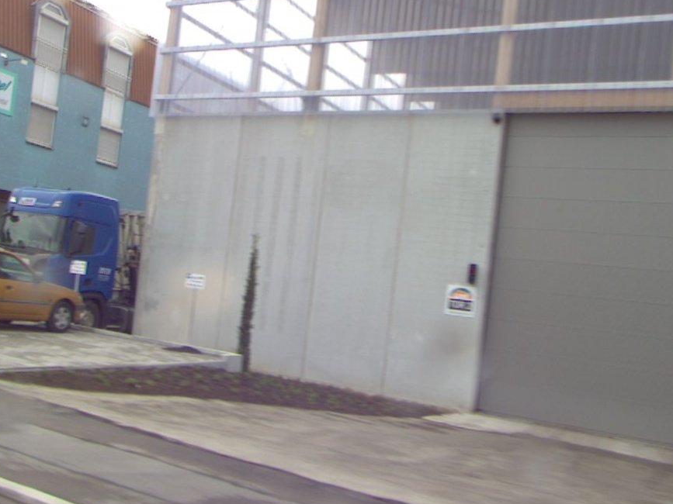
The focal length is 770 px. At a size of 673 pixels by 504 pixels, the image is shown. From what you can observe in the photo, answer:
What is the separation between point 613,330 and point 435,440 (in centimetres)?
533

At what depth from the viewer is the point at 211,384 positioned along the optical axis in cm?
1164

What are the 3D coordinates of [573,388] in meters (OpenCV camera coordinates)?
(4.58, 2.59, 15.26)

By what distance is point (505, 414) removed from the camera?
1575cm

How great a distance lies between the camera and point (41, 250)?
18.1 metres

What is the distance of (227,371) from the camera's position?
42.7 ft

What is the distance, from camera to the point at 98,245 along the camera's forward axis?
1908 centimetres

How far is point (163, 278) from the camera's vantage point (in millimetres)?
19440

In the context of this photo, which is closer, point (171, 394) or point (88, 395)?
point (88, 395)

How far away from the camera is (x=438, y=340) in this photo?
16151mm

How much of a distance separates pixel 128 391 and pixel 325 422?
2.90m

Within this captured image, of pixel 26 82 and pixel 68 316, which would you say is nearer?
pixel 68 316

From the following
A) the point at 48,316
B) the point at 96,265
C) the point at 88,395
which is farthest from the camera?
the point at 96,265

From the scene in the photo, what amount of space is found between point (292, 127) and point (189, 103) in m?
3.05

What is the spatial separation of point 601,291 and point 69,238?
1202 cm

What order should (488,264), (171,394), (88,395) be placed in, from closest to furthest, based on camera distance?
(88,395) → (171,394) → (488,264)

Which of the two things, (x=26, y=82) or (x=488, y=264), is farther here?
(x=26, y=82)

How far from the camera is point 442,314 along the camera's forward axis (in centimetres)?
1620

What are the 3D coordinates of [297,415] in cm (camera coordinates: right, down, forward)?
(-59, 234, 1127)

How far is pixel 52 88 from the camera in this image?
29038 millimetres

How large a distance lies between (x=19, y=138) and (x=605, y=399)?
22.1m

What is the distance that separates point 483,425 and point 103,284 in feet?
33.2

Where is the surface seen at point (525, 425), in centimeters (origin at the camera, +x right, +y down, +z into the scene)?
(368, 330, 1527)
